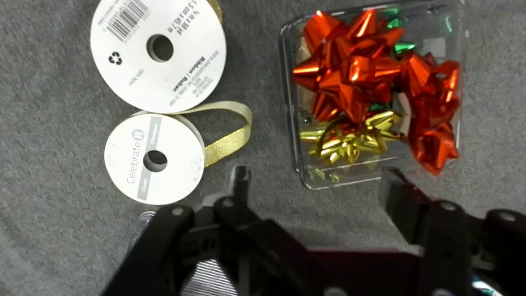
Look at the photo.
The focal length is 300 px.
To fit around the small spool at <176, 164>, the fingers should spread 3.3 inches.
Seen from the camera, the barcode at <128, 18> lies at a depth of 8.6 inches.
The barcode at <128, 18> lies at a distance from the small spool at <176, 164> of about 4.6 inches.
The camera's distance to the small spool at <176, 164> comes out to 10.2 inches.
